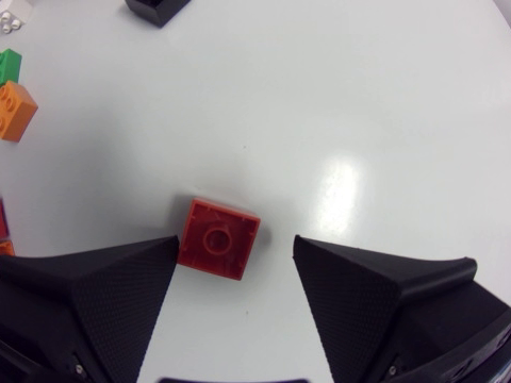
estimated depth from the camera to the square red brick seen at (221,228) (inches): 4.4
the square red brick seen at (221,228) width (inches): 1.3
